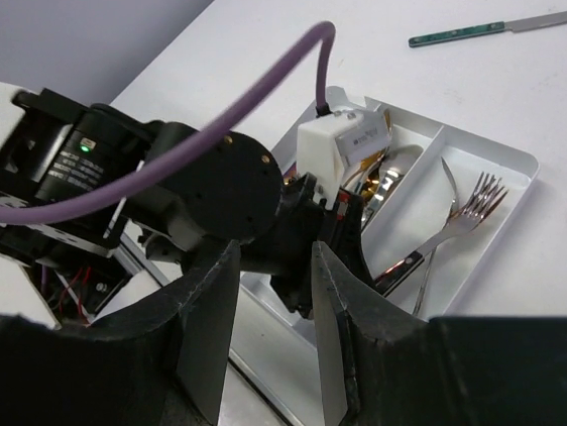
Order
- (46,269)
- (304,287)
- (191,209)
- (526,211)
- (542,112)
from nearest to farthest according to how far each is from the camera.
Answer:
(191,209) < (304,287) < (526,211) < (542,112) < (46,269)

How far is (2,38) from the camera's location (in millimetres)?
614

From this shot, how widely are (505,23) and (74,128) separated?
1.696 ft

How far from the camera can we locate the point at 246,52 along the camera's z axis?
65.0cm

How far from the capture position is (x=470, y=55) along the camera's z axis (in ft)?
1.583

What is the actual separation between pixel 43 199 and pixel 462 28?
524 mm

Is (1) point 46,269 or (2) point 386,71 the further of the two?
(1) point 46,269

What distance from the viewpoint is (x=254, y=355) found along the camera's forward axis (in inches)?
16.00

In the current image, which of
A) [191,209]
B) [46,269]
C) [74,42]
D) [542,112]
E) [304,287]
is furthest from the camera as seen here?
[74,42]

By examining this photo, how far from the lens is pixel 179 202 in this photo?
181 mm

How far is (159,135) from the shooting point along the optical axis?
0.190 meters

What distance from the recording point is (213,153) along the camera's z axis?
0.613ft

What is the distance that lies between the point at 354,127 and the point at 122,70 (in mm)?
656

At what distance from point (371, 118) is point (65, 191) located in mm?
190

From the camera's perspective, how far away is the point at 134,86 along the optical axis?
0.726 m

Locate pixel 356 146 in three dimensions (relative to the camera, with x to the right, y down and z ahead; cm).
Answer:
(5.0, -4.5, 26.8)

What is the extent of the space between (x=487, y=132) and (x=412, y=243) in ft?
0.508

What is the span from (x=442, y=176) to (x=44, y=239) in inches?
18.23

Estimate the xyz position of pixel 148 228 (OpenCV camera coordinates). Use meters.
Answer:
(-0.075, 0.009, 0.223)

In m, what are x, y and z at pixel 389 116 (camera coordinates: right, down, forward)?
(0.124, -0.113, 0.457)

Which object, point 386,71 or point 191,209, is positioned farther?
point 386,71

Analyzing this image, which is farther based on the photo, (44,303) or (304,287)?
(44,303)

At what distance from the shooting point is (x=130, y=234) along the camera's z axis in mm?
550
